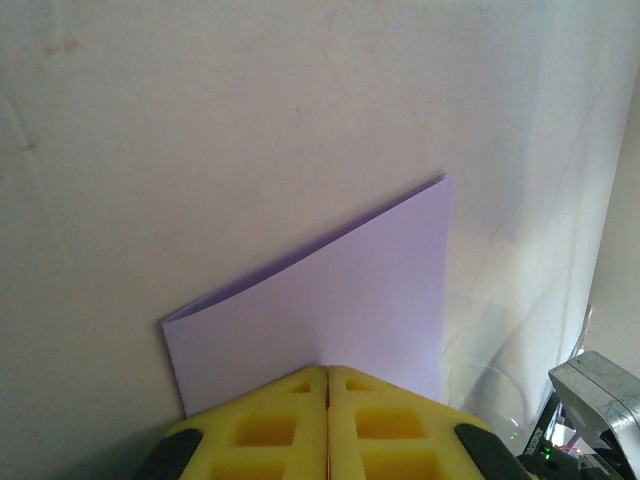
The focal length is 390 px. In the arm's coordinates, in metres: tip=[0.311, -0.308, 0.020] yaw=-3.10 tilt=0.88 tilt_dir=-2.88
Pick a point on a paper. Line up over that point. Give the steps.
Paper: at (354, 300)
Where the gripper would land: (316, 380)
Gap right in the image ≈ 0.015 m
Gap up in the image ≈ 0.016 m
Image right, in the arm's axes = (cos(yaw), sin(yaw)) = (cos(-3.10), sin(-3.10)) = (-0.999, -0.042)
Image up, in the arm's axes = (-sin(yaw), cos(yaw)) = (0.042, -0.999)
Move = gap right × image right + gap up × image up = 0.015 × (-0.999, -0.042) + 0.016 × (0.042, -0.999) = (-0.014, -0.017) m
Target = tip + move = (0.311, -0.308) + (-0.014, -0.017) = (0.297, -0.325) m
Distance to move = √((-0.014)² + (-0.017)²) = 0.022 m
Lined up already (within 0.02 m)? 0.022 ≥ 0.02, so no
